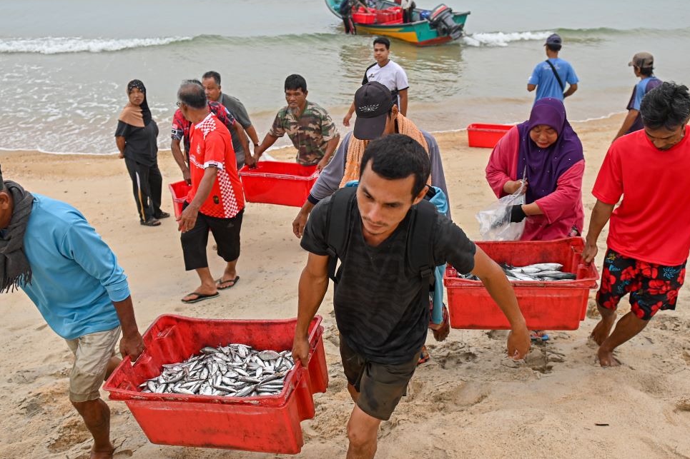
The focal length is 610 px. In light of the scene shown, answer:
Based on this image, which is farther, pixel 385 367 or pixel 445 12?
pixel 445 12

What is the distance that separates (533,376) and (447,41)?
735 inches

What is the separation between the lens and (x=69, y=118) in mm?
13918

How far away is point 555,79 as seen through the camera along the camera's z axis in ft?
28.0

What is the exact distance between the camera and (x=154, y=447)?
3.89 metres

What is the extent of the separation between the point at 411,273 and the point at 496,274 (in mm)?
407

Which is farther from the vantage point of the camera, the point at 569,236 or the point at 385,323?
the point at 569,236

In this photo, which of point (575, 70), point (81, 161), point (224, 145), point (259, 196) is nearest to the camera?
point (224, 145)

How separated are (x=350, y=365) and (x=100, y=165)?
8573 mm

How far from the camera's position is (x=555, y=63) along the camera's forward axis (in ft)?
27.9

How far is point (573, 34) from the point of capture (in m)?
24.1

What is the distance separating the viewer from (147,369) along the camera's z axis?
3720 mm

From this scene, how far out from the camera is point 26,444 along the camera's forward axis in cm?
398

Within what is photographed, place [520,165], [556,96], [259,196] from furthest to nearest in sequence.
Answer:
1. [556,96]
2. [259,196]
3. [520,165]

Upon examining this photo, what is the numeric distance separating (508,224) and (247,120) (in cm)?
366

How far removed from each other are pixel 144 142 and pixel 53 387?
3.61 m

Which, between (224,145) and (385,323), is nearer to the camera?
(385,323)

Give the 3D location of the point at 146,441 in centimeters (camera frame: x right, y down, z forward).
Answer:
(-124, 133, 395)

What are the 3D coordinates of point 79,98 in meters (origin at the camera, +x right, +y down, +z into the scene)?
(-6.68, -3.32, 15.45)

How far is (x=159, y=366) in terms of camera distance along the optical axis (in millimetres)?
3855

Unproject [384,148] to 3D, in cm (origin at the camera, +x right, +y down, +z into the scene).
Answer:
(16, -32, 243)

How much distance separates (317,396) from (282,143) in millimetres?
8426

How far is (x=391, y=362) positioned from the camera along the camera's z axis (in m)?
2.98
